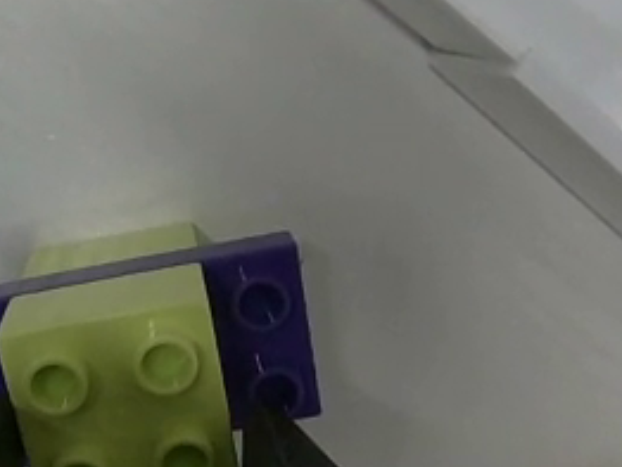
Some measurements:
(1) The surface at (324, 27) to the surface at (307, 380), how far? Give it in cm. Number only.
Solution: 6.4
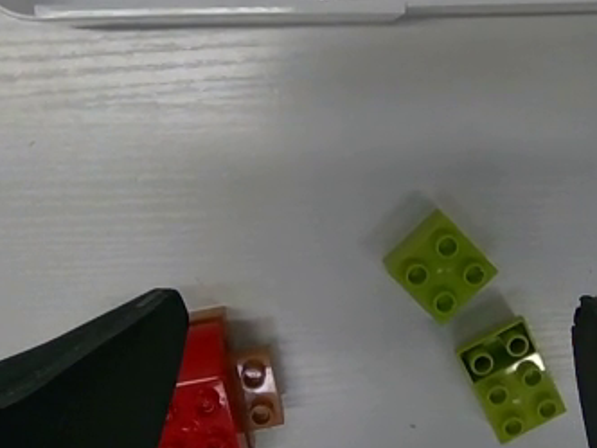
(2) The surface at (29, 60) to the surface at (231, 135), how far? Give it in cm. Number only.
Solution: 7.6
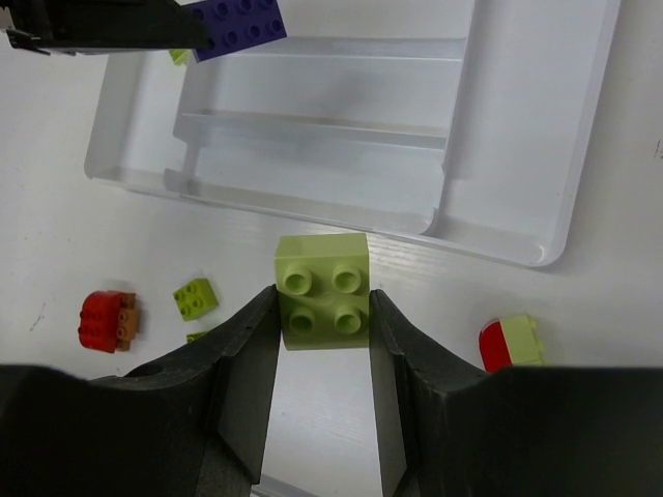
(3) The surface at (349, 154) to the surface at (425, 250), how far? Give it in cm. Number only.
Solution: 11.0
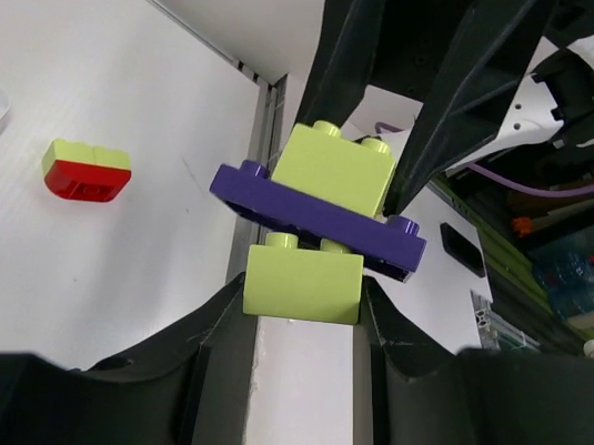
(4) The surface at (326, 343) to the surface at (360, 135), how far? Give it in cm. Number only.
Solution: 43.5
